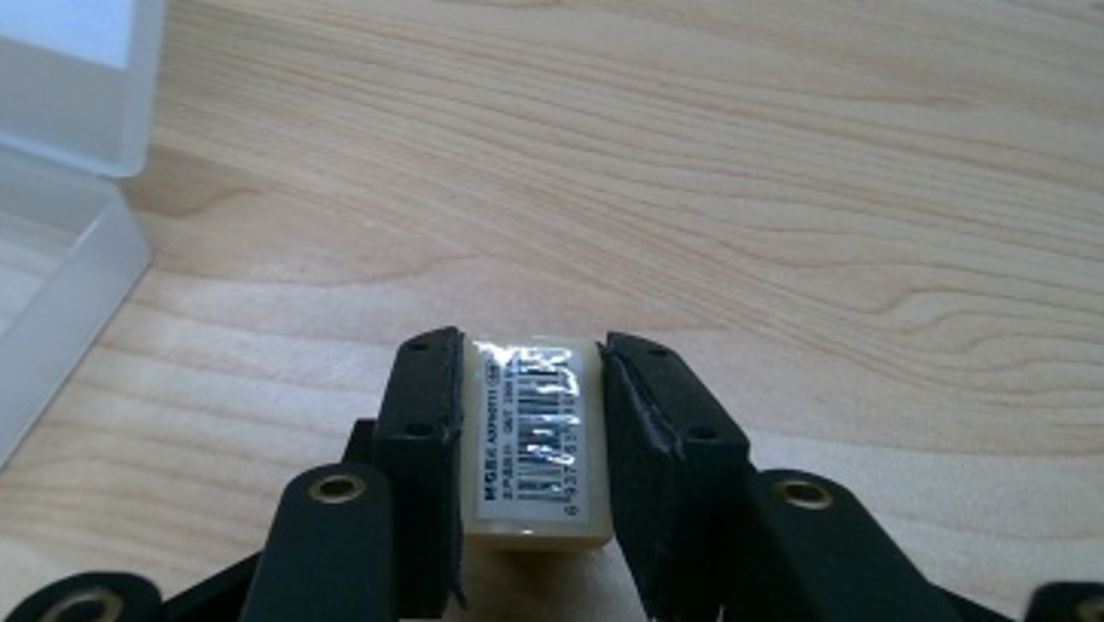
Can I get the width of the barcode label? Use cm. Answer in JSON.
Answer:
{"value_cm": 1.4}
Between the barcode label @ (529, 419) and the small pale eraser @ (535, 461), what's the distance? Use cm. Answer in JSON.
Answer:
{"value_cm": 0.6}
